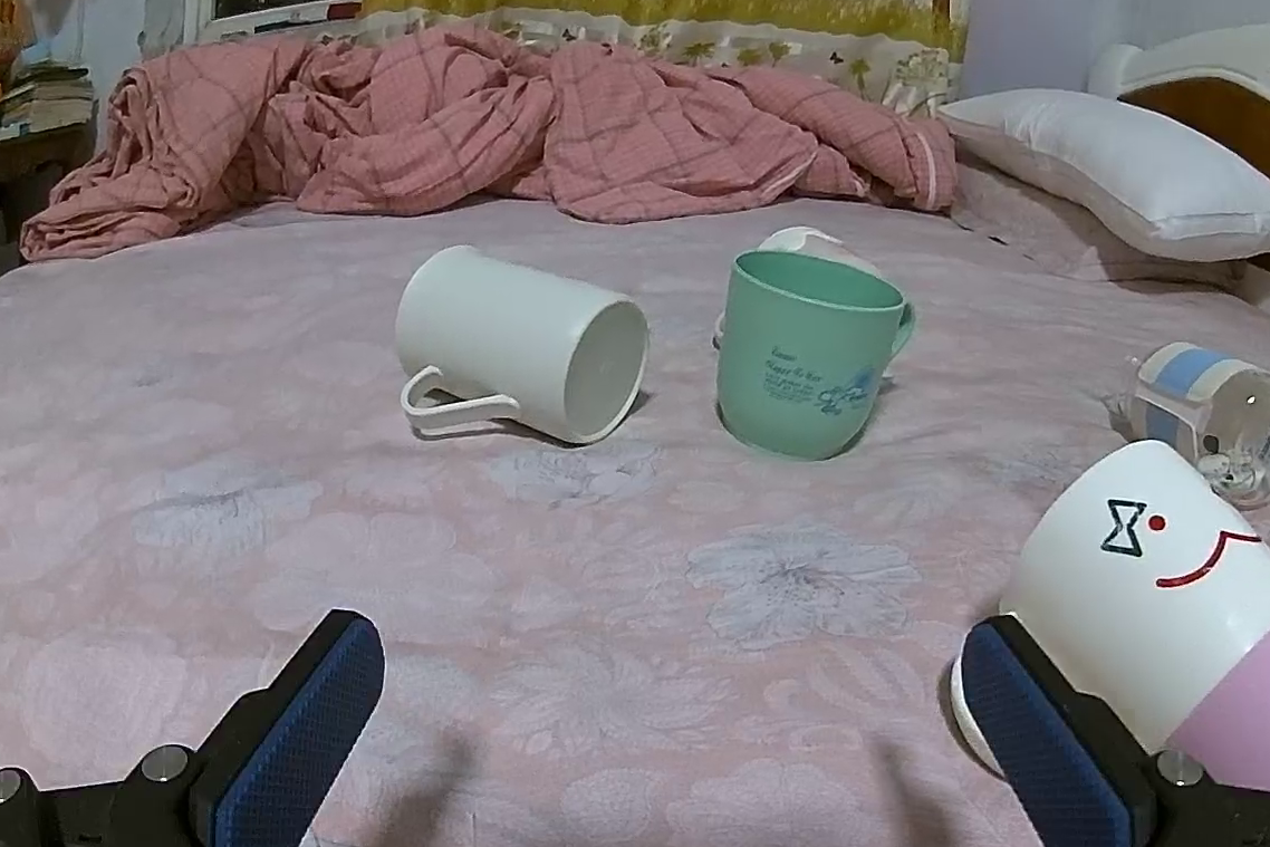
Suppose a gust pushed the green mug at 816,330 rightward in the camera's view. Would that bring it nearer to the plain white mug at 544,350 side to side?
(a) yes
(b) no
(b)
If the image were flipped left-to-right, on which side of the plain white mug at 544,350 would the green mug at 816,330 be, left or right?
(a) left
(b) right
(a)
